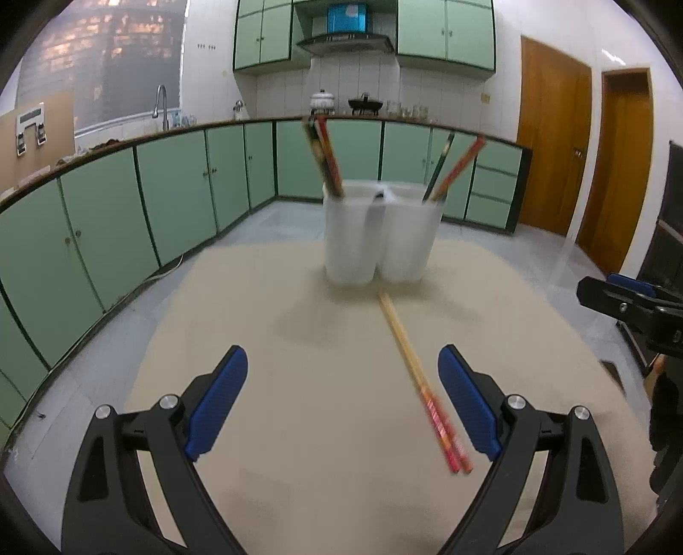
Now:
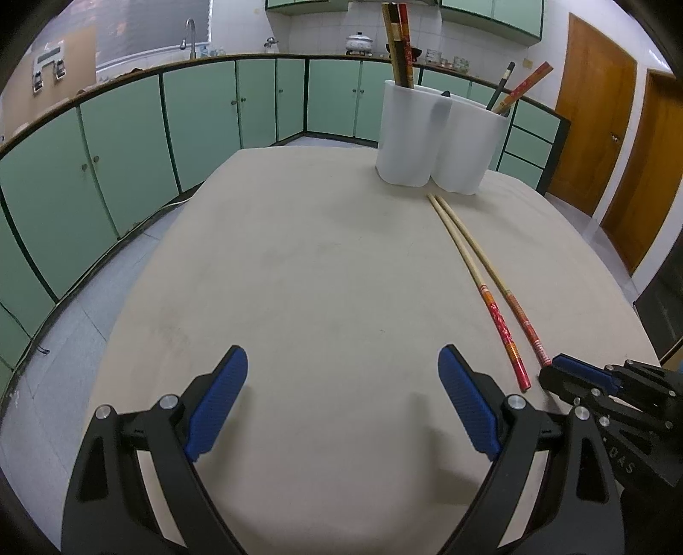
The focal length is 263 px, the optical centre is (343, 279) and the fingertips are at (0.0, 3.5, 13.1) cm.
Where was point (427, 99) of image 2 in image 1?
[360, 209]
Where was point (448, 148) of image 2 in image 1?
[388, 245]
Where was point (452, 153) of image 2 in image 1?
[392, 249]
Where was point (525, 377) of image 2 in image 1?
[457, 461]
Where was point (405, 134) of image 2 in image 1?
[344, 243]
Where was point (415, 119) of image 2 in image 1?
[351, 229]
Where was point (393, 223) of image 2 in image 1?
[336, 333]
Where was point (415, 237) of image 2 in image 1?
[358, 344]
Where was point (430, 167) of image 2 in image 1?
[374, 263]
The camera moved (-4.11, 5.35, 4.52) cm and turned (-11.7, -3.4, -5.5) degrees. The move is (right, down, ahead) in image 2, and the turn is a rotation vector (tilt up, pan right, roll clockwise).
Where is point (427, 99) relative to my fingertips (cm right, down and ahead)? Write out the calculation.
In image 1: (360, 209)
Lens distortion: too large to triangulate
Depth by eye ≈ 21.0 cm
Right of the camera ≈ 8.6 cm
Down from the camera ≈ -18.3 cm
Offset = (right, down, depth) - fingertips = (8.6, -18.3, 21.0) - (0.0, 3.5, 13.1) = (8.6, -21.8, 7.9) cm
If I closed now, would that point be between the fingertips? no
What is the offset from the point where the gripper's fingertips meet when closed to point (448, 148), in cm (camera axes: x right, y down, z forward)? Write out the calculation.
In image 1: (388, 245)
Lens distortion: too large to triangulate
Depth by eye ≈ 26.8 cm
Right of the camera ≈ 12.7 cm
Down from the camera ≈ -15.7 cm
Offset = (right, down, depth) - fingertips = (12.7, -15.7, 26.8) - (0.0, 3.5, 13.1) = (12.7, -19.2, 13.7) cm
If I closed now, would that point be between the fingertips? no
